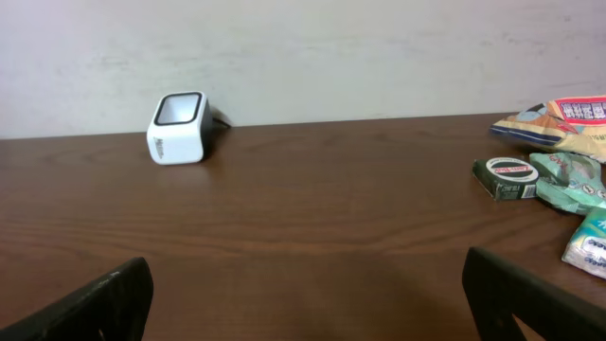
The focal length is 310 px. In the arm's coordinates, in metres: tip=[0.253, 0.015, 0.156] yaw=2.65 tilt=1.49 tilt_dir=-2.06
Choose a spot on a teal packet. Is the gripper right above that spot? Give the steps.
Teal packet: at (585, 249)
Spot straight below the gripper: below the picture
Error right in the picture ≈ 0.247 m
Error up in the picture ≈ 0.142 m
Picture right, in the arm's axes = (cos(yaw), sin(yaw)) = (cos(2.65), sin(2.65)) = (-0.882, 0.472)
Picture up, in the arm's axes = (-sin(yaw), cos(yaw)) = (-0.472, -0.882)
Move = error right × picture right + error up × picture up = 0.247 × (-0.882, 0.472) + 0.142 × (-0.472, -0.882) = (-0.285, -0.009) m
Goal = tip + move = (0.253, 0.015) + (-0.285, -0.009) = (-0.032, 0.006) m
Distance to move = √((-0.285)² + (-0.009)²) = 0.285 m
Lined up (within 0.02 m)? 0.285 ≥ 0.02, so no
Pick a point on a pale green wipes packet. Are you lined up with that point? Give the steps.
Pale green wipes packet: at (571, 188)
Spot straight below the gripper: below the picture
Error right in the picture ≈ 0.289 m
Error up in the picture ≈ 0.219 m
Picture right, in the arm's axes = (cos(yaw), sin(yaw)) = (cos(2.65), sin(2.65)) = (-0.882, 0.472)
Picture up, in the arm's axes = (-sin(yaw), cos(yaw)) = (-0.472, -0.882)
Move = error right × picture right + error up × picture up = 0.289 × (-0.882, 0.472) + 0.219 × (-0.472, -0.882) = (-0.358, -0.057) m
Goal = tip + move = (0.253, 0.015) + (-0.358, -0.057) = (-0.105, -0.042) m
Distance to move = √((-0.358)² + (-0.057)²) = 0.363 m
Lined up (within 0.02 m)? 0.363 ≥ 0.02, so no
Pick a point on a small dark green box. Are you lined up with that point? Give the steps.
Small dark green box: at (506, 174)
Spot straight below the gripper: below the picture
Error right in the picture ≈ 0.242 m
Error up in the picture ≈ 0.261 m
Picture right, in the arm's axes = (cos(yaw), sin(yaw)) = (cos(2.65), sin(2.65)) = (-0.882, 0.472)
Picture up, in the arm's axes = (-sin(yaw), cos(yaw)) = (-0.472, -0.882)
Move = error right × picture right + error up × picture up = 0.242 × (-0.882, 0.472) + 0.261 × (-0.472, -0.882) = (-0.337, -0.116) m
Goal = tip + move = (0.253, 0.015) + (-0.337, -0.116) = (-0.084, -0.101) m
Distance to move = √((-0.337)² + (-0.116)²) = 0.356 m
Lined up (within 0.02 m)? 0.356 ≥ 0.02, so no
